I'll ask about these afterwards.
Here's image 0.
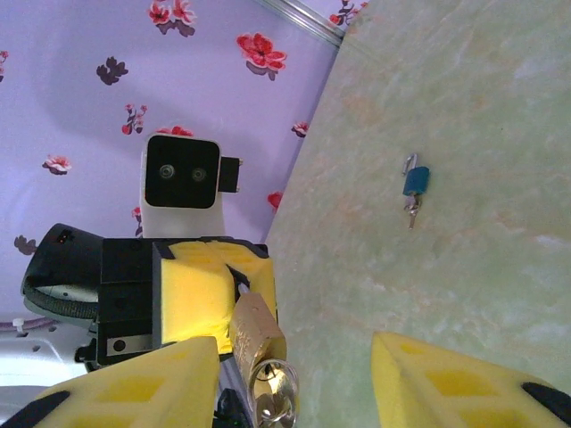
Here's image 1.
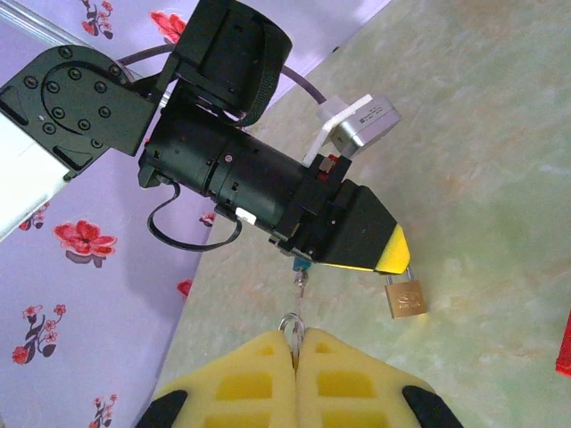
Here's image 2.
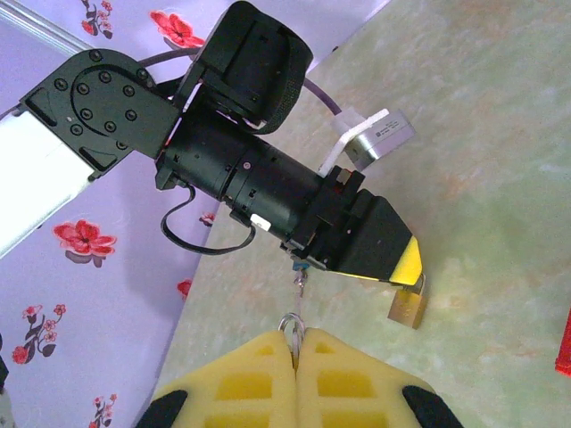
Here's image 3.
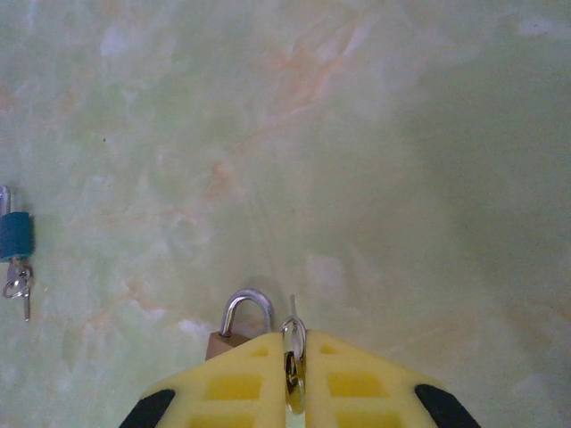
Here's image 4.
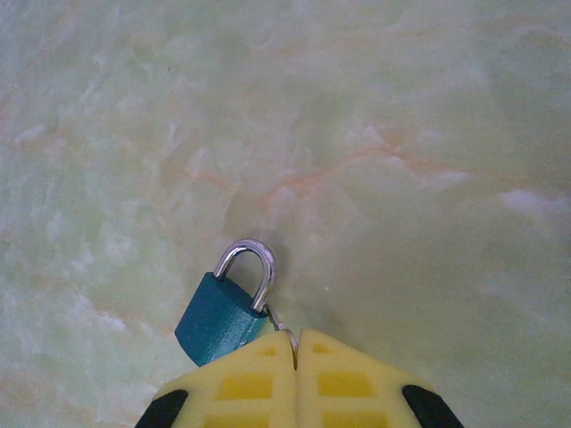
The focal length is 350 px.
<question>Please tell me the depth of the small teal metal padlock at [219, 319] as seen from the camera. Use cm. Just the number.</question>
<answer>10.4</answer>
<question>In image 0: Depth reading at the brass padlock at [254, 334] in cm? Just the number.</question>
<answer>10.6</answer>
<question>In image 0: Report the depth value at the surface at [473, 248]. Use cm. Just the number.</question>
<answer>25.7</answer>
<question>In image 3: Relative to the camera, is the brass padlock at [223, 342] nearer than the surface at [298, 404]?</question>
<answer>no</answer>
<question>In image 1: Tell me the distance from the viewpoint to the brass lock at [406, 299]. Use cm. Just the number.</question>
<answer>25.2</answer>
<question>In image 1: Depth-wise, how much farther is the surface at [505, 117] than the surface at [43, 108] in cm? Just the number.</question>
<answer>7.8</answer>
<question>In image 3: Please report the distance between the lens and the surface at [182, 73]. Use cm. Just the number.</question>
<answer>15.0</answer>
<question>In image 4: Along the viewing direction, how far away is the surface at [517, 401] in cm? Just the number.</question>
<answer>7.8</answer>
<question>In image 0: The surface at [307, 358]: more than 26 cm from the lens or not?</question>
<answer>yes</answer>
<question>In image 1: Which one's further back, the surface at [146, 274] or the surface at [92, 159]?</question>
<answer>surface at [146, 274]</answer>
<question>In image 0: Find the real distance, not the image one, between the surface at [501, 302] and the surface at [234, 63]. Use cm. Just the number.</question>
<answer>70.7</answer>
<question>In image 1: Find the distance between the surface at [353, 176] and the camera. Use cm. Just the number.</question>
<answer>40.4</answer>
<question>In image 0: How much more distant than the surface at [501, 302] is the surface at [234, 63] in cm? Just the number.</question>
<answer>53.4</answer>
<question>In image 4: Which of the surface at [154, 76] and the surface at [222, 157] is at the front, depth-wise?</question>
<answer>surface at [222, 157]</answer>
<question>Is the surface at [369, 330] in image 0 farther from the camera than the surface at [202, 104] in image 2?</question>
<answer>yes</answer>
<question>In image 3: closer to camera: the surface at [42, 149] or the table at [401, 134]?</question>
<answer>table at [401, 134]</answer>
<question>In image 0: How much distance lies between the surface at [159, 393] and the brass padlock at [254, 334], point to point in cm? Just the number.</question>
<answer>4.3</answer>
